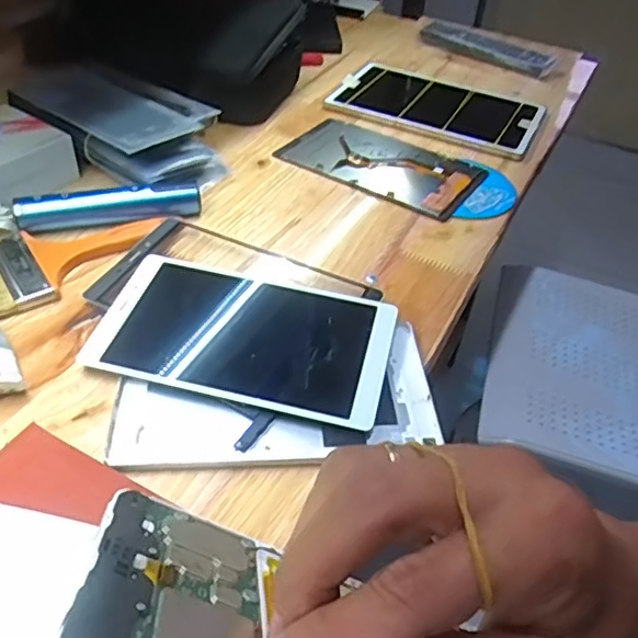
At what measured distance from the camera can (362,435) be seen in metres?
0.401

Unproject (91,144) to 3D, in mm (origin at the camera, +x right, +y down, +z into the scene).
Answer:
(-208, -160, 571)

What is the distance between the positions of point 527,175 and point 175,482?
1.619 feet

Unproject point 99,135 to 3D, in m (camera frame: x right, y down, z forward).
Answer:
(-0.192, -0.160, 0.546)

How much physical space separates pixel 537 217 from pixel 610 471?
1.196 meters

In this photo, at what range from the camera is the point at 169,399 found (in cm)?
41.2

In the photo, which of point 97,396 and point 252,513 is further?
point 97,396

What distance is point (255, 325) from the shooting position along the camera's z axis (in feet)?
1.487

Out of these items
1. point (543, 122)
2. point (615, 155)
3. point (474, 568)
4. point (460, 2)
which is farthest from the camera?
point (615, 155)

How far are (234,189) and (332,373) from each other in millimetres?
257

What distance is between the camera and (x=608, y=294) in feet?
3.120

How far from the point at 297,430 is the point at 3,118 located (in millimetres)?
412

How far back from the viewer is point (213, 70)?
25.19 inches

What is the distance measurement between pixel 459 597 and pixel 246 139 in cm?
59.5

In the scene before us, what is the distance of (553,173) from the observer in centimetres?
178.5

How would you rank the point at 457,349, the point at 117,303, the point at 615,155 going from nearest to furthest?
1. the point at 117,303
2. the point at 457,349
3. the point at 615,155

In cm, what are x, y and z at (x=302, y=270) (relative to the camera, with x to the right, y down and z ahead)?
(-1.4, -4.0, 51.1)

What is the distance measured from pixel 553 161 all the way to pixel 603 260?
1.037 ft

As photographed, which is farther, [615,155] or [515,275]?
[615,155]

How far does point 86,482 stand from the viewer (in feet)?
1.167

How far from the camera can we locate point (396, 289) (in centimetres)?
51.4

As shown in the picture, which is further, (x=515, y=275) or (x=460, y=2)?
(x=460, y=2)

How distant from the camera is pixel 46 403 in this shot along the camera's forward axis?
40.6 cm
